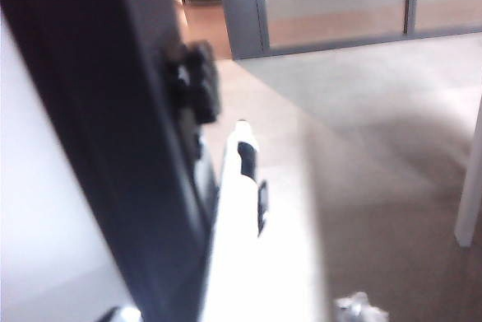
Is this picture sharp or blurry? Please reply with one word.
Blurry
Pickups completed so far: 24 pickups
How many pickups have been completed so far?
24 pickups
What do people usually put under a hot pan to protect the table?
A trivet or heatproof mat
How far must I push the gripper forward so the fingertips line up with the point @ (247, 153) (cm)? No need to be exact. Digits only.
8
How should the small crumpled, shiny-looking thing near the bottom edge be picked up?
Close on it slowly and lightly, since it could be flimsy and it's hard to tell what it's made of.
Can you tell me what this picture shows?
It's a blurry, tilted indoor view with a dark upright bar and an overexposed white shape up close, a pale floor behind them, and dark-framed panels at the top.
